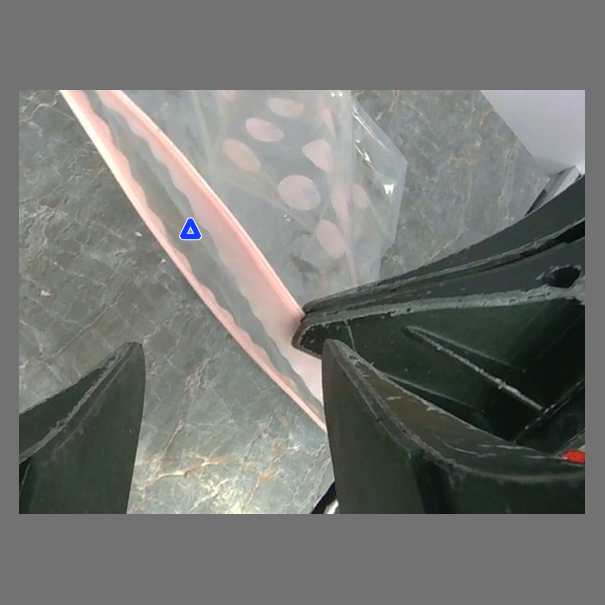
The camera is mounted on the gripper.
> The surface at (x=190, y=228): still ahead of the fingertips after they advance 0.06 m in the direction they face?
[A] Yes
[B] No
B
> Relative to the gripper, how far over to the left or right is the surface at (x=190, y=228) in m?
0.013 m left
